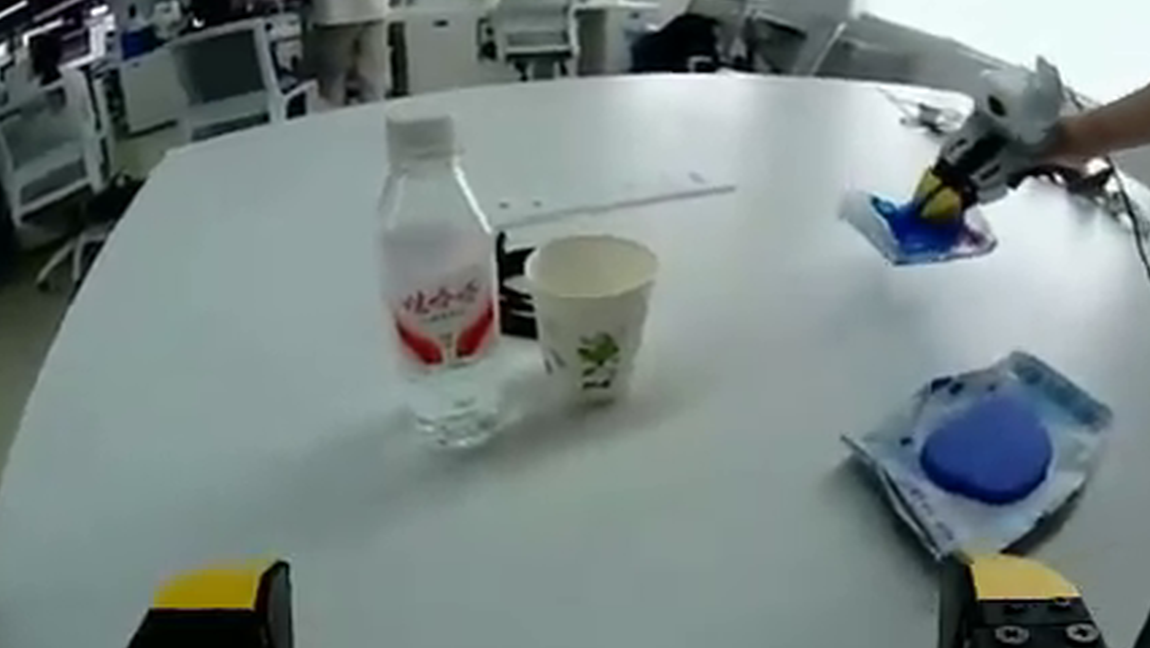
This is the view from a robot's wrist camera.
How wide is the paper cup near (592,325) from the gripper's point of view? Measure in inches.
I'd estimate 2.2 inches.
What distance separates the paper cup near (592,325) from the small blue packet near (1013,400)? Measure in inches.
It's about 11.7 inches.
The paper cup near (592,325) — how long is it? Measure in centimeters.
About 9.4 centimeters.
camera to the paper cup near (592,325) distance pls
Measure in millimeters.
Maybe 293 millimeters.
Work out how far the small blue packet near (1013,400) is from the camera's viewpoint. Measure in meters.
Approximately 0.318 meters.
